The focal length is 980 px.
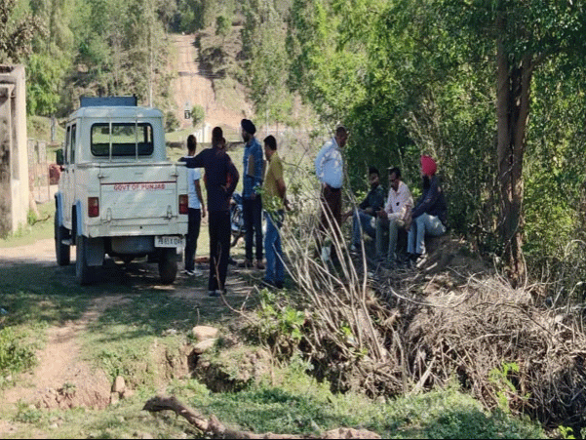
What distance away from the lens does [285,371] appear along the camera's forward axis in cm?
941

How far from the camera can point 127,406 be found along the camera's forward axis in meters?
8.39

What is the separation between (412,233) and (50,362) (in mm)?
4870

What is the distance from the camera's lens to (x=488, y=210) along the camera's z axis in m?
12.9

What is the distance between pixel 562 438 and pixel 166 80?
51559 millimetres

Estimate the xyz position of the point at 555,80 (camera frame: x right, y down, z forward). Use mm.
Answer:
(3133, -1666, 11753)

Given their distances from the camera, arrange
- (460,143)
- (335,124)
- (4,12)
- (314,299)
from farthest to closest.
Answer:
(4,12), (335,124), (460,143), (314,299)

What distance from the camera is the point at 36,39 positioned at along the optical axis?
5033 cm

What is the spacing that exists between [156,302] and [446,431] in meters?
4.85

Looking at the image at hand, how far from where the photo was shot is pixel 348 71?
17345mm

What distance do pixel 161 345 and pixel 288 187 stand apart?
231 centimetres

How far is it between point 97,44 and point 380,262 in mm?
55298

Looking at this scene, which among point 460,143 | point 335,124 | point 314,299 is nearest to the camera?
point 314,299

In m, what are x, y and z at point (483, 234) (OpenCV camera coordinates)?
(2.48, 0.19, 12.85)

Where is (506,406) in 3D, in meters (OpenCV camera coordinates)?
(2.08, 1.81, 9.56)

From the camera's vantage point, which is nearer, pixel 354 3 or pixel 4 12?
pixel 354 3

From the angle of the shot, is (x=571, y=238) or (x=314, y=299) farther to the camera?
(x=571, y=238)

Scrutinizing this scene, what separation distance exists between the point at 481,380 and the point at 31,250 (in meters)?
9.56

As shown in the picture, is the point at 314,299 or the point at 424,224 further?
the point at 424,224

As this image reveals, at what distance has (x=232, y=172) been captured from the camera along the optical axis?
1141cm

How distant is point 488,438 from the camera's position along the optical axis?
7224mm

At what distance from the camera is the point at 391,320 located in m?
10.1

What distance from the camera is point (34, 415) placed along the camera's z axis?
8107 millimetres
